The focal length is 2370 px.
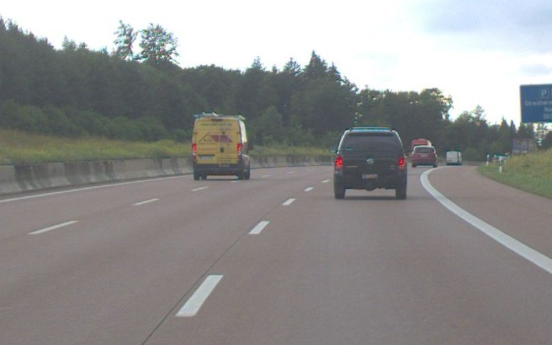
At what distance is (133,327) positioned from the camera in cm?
1870

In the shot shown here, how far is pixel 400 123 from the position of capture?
6043 cm

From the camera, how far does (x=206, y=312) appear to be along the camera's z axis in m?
20.4

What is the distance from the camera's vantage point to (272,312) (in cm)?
2032

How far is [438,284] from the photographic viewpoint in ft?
80.0

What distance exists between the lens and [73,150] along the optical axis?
3119 inches

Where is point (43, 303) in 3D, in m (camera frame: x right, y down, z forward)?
(-2.11, 1.18, 21.50)

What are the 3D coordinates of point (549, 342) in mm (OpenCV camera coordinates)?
(2036, 1258, 17629)

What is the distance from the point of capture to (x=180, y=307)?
20.7m

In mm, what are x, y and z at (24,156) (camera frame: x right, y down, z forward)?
(-7193, -444, 67866)

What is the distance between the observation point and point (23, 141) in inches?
2780

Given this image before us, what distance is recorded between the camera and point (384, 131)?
6117 cm
